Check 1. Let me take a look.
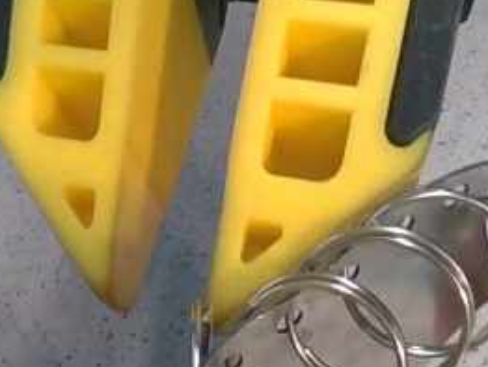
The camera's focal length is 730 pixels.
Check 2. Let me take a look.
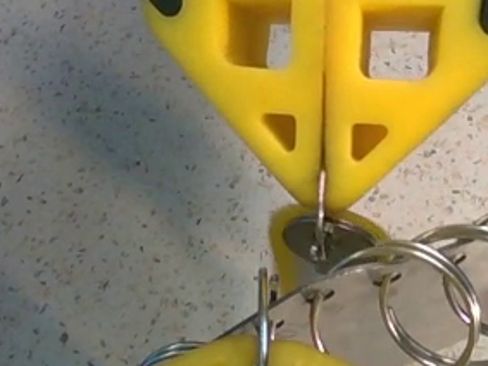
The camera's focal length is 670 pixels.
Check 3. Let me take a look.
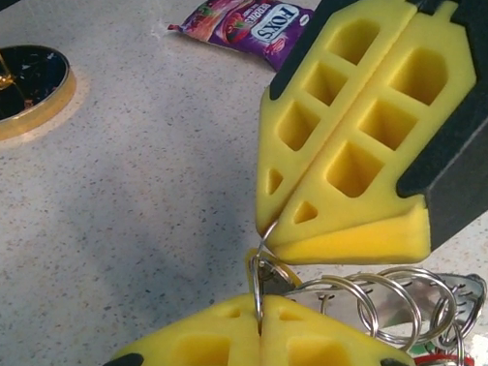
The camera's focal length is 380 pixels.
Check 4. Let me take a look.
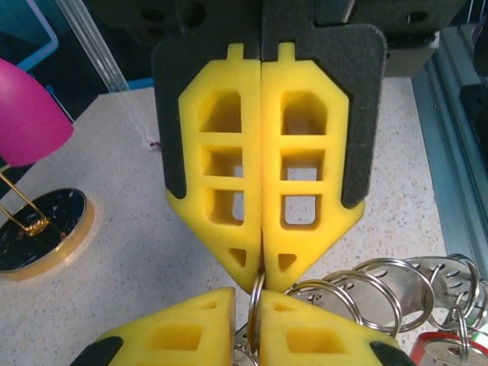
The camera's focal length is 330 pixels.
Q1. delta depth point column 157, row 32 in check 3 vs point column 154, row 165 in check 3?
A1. Point column 157, row 32 in check 3 is more remote from the camera than point column 154, row 165 in check 3 by 16 centimeters.

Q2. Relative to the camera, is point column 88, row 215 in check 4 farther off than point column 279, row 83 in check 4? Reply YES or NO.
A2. YES

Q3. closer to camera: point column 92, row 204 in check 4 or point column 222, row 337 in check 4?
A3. The nearer to the camera, of point column 92, row 204 in check 4 and point column 222, row 337 in check 4, is point column 222, row 337 in check 4.

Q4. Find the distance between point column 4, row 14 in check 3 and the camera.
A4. The camera sees point column 4, row 14 in check 3 at a depth of 57 centimeters.

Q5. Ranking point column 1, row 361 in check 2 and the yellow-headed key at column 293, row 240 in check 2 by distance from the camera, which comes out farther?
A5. Of the pair point column 1, row 361 in check 2 and the yellow-headed key at column 293, row 240 in check 2, the one farther out is point column 1, row 361 in check 2.

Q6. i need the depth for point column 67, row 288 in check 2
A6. In camera coordinates, point column 67, row 288 in check 2 has a depth of 27 centimeters.

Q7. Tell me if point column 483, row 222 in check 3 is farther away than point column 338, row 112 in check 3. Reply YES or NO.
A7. YES

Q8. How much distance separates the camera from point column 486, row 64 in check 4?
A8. The camera sees point column 486, row 64 in check 4 at a depth of 32 centimeters.

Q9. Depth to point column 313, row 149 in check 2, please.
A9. The camera sees point column 313, row 149 in check 2 at a depth of 9 centimeters.

